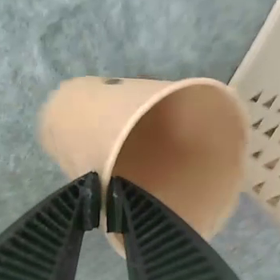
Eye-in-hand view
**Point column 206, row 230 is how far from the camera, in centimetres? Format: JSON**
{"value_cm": 17.7}

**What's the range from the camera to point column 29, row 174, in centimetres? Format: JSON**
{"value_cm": 25.4}

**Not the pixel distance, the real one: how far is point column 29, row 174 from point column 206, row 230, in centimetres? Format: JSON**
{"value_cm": 13.6}

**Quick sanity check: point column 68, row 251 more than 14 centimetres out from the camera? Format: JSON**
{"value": false}

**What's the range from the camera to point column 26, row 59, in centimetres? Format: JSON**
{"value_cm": 22.9}

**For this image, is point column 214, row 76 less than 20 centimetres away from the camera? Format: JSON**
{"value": false}

